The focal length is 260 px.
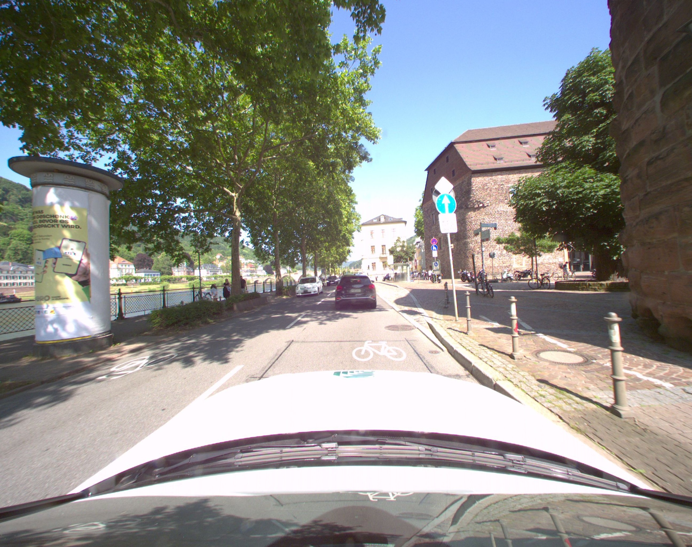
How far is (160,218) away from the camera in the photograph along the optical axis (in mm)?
15230

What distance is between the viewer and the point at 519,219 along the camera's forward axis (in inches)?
551

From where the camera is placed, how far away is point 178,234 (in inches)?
668

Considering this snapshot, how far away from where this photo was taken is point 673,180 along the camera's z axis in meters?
3.49

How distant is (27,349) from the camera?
21.0ft

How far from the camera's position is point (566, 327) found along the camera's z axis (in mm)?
5381

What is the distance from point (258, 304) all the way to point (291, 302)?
1.99 metres

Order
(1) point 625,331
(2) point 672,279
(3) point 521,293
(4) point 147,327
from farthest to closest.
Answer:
(3) point 521,293 → (4) point 147,327 → (1) point 625,331 → (2) point 672,279

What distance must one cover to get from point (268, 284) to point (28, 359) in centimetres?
2488

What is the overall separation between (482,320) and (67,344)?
971 cm

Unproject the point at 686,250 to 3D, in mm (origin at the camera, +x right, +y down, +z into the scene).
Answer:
(4261, -274, 3287)

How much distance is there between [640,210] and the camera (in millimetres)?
4091

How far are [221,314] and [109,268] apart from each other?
200 inches

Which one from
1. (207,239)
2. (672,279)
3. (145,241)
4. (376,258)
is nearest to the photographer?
(672,279)

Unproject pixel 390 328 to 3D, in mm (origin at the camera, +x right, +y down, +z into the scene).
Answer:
(1094, 1514, 7093)

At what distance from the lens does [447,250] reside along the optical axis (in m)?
42.0

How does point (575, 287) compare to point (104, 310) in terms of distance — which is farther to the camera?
point (575, 287)

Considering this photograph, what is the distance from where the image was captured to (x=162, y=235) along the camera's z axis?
1490 centimetres

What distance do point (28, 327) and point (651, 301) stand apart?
15001 mm

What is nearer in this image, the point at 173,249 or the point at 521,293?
the point at 521,293

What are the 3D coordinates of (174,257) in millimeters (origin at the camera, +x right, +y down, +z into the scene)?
(-11526, -938, 16904)

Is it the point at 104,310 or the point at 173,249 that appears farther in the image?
the point at 173,249

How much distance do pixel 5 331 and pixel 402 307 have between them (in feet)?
41.3
